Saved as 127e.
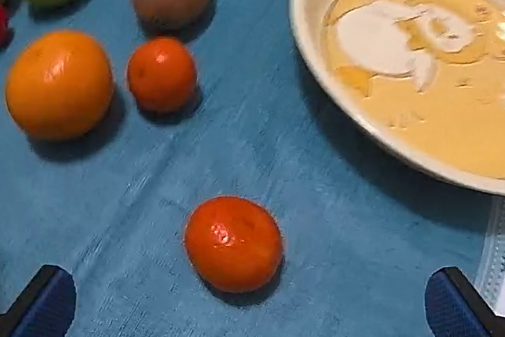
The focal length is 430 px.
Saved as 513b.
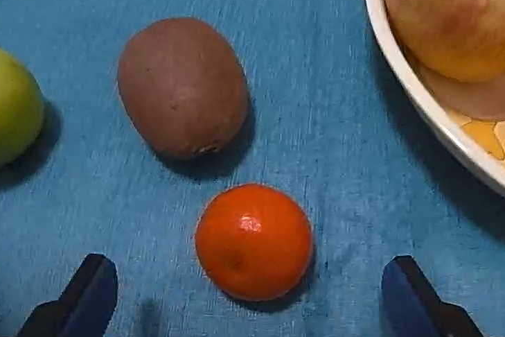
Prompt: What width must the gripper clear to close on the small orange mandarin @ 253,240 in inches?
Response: Roughly 1.5 in.

